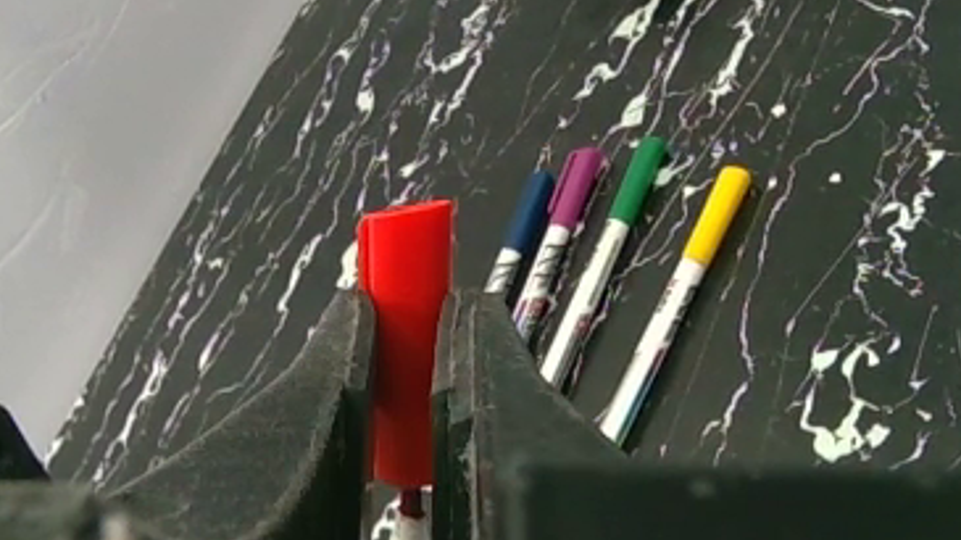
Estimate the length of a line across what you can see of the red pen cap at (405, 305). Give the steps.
Actual span: about 4.1 cm
Edges: (405, 206), (405, 486)
Span in pixels = 486 - 206 = 280 px
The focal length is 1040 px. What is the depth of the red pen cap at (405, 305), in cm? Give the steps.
Distance from the camera = focal length * actual span / span in pixels = 1040 * 4.1 / 280 = 15.2 cm
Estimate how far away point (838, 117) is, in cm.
39.8
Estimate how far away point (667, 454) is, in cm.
36.9
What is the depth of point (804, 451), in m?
0.333
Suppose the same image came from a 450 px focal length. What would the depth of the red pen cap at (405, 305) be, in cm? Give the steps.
Distance from the camera = focal length * actual span / span in pixels = 450 * 4.1 / 280 = 6.6 cm
